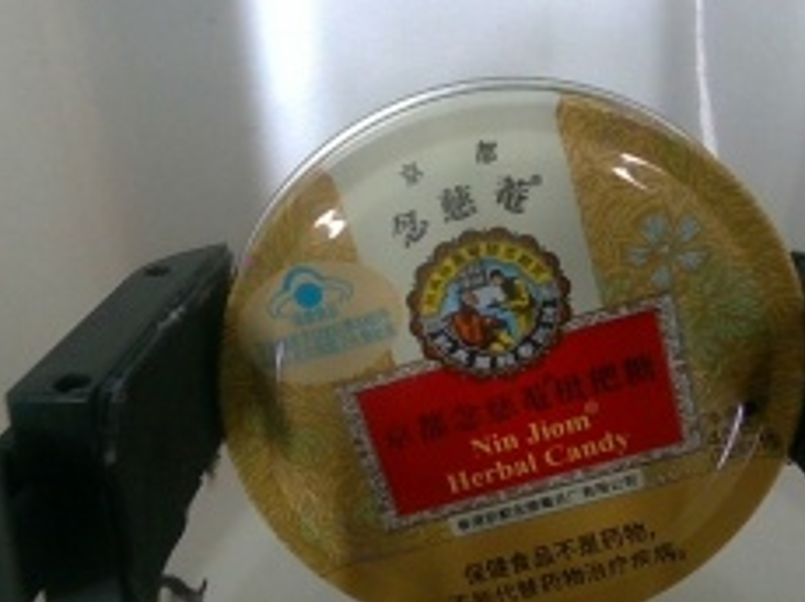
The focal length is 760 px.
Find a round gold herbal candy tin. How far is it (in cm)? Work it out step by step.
Location: (512, 358)
Edges: (225, 357), (803, 357)
Size in the image = 803 − 225 = 578 px
True size ≈ 6.7 cm
Depth = focal length × true size / size in the image = 760 × 6.7 / 578 = 8.8 cm
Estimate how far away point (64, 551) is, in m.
0.070
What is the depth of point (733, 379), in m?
0.087
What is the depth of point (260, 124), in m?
0.149
